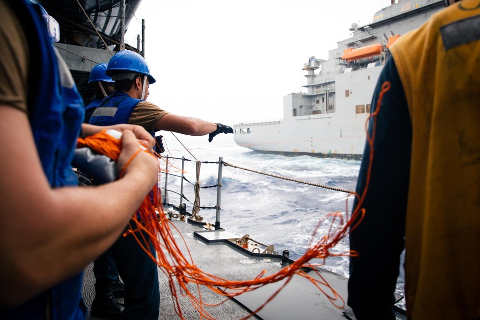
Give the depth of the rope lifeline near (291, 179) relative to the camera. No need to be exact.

about 372 centimeters

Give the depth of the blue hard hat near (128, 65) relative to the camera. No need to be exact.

about 249 centimeters

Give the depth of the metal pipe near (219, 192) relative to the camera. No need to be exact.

about 450 centimeters

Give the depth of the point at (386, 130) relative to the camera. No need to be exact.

about 142 centimeters

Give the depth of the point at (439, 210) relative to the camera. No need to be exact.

about 133 centimeters

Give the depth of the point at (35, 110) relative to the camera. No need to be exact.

about 115 centimeters

